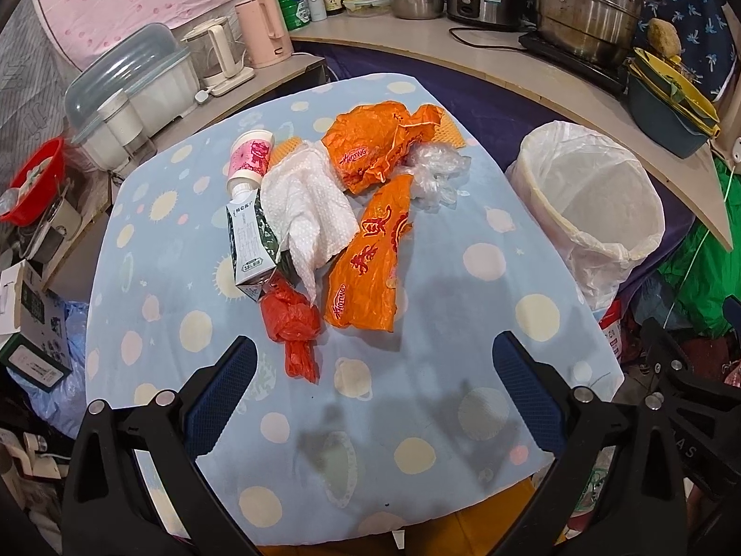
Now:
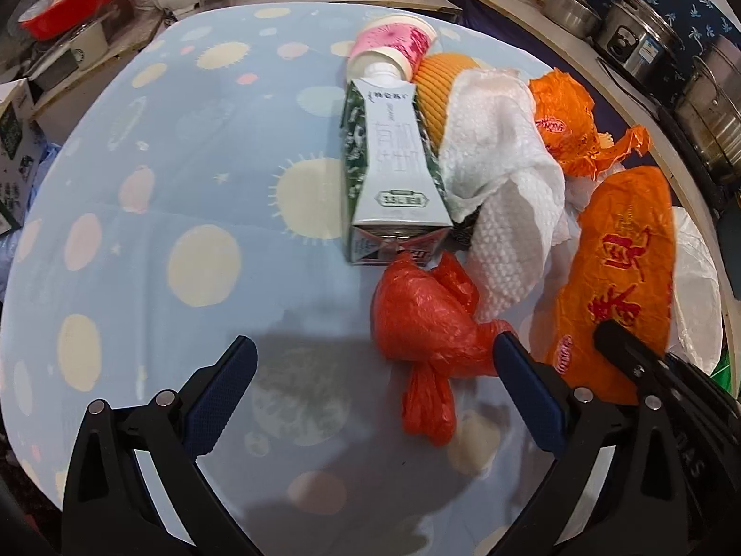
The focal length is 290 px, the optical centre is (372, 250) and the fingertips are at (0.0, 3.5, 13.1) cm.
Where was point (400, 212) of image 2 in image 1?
[252, 272]
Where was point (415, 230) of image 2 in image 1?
[263, 275]
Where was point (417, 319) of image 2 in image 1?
[272, 316]
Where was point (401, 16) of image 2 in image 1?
[245, 135]
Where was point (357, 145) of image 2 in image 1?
[232, 246]
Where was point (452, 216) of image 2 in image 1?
[275, 261]
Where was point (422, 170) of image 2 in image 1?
[259, 245]
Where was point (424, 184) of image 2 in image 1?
[260, 252]
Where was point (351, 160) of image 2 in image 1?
[232, 255]
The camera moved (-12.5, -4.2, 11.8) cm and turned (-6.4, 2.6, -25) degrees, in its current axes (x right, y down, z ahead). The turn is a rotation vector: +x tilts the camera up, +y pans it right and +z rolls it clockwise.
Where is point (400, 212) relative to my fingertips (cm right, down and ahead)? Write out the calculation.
In image 1: (252, 272)
Lens distortion: too large to triangulate
Depth ≈ 12.4 cm
Right of the camera = (x - centre x) · depth / focal length = (400 - 372) · 12.4 / 290 = 1.2 cm
Down from the camera = (y - centre y) · depth / focal length = (212 - 250) · 12.4 / 290 = -1.6 cm
Offset = (right, down, depth) - fingertips = (1.2, -1.6, 12.4) - (0.0, 3.5, 13.1) = (1.2, -5.1, -0.7) cm
If I closed now, would that point be between the fingertips? no
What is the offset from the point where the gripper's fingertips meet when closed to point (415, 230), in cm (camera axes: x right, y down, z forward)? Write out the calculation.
In image 1: (263, 275)
Lens distortion: too large to triangulate
Depth ≈ 12.9 cm
Right of the camera = (x - centre x) · depth / focal length = (415 - 372) · 12.9 / 290 = 1.9 cm
Down from the camera = (y - centre y) · depth / focal length = (230 - 250) · 12.9 / 290 = -0.9 cm
Offset = (right, down, depth) - fingertips = (1.9, -0.9, 12.9) - (0.0, 3.5, 13.1) = (1.9, -4.4, -0.2) cm
If I closed now, would that point be between the fingertips? no
